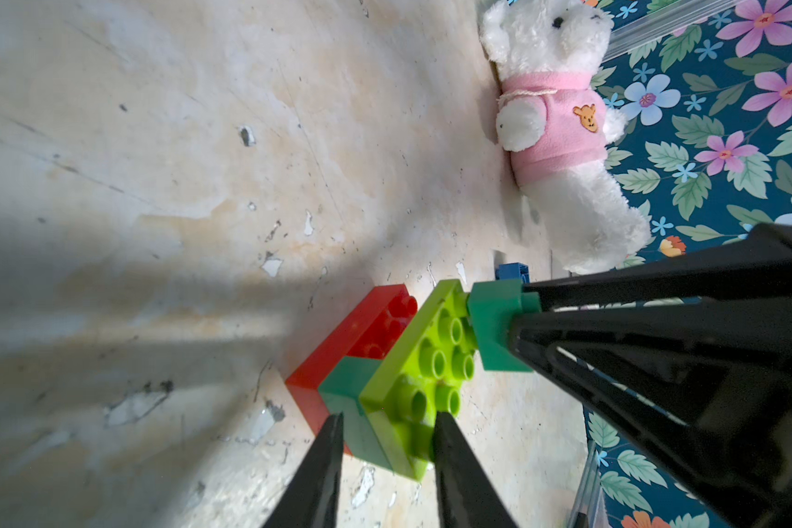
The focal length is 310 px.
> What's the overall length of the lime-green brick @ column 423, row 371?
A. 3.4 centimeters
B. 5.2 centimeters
B
